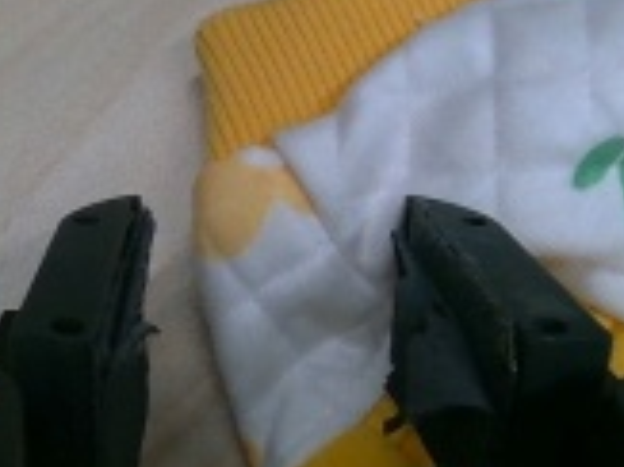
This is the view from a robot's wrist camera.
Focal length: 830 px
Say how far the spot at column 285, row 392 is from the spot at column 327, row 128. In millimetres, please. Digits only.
31
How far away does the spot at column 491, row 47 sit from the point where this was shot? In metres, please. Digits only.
0.096
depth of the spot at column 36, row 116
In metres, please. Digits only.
0.121
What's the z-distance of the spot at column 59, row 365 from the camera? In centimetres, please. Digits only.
7.0
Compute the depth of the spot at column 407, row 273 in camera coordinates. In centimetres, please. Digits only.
9.1
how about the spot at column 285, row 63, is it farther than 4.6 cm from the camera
yes
